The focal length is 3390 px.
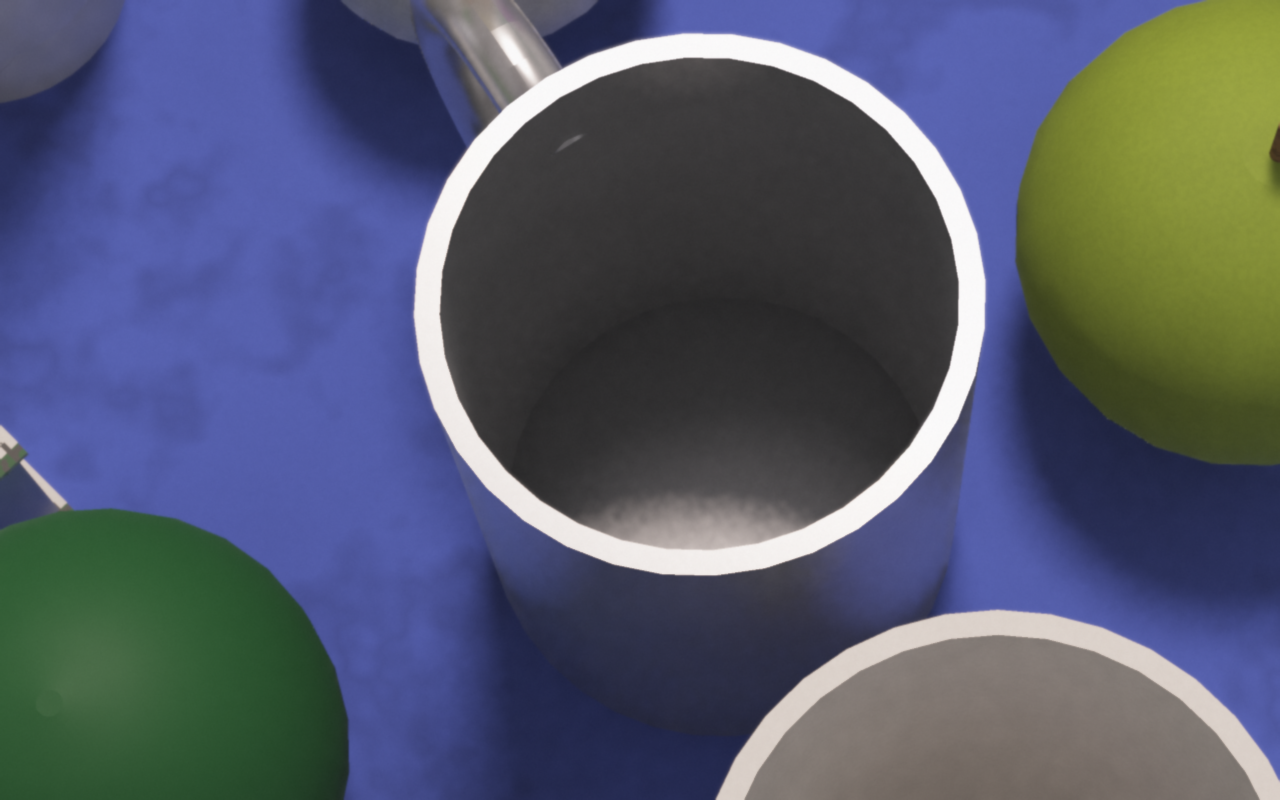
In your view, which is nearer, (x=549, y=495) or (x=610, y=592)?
(x=610, y=592)

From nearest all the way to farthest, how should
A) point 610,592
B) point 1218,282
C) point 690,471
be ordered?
point 610,592 → point 1218,282 → point 690,471

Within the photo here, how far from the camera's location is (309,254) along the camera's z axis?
516 millimetres

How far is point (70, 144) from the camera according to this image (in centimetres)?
52.3

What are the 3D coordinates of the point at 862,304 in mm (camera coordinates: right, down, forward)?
(32, -14, 484)

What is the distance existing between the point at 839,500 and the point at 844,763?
75mm

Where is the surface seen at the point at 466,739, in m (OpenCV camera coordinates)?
(-0.025, 0.049, 0.493)

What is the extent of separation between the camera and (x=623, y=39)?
1.717 feet

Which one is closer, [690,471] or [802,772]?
[802,772]

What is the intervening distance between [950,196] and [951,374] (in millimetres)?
23

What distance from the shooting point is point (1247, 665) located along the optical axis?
49.0 centimetres

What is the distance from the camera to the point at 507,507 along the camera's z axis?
40.3 cm

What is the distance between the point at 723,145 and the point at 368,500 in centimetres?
9.1

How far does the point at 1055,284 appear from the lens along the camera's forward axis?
0.464 metres

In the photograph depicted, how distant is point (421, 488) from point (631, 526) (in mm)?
33

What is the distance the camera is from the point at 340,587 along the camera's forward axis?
500 mm

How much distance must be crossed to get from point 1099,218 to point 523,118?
0.086 meters

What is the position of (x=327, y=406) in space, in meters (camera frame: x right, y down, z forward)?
(-0.047, 0.001, 0.509)

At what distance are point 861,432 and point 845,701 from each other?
0.096m

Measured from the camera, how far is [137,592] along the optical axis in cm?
43.8

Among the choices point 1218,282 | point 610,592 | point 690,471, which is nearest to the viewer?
point 610,592

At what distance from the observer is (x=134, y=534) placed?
44.8 cm
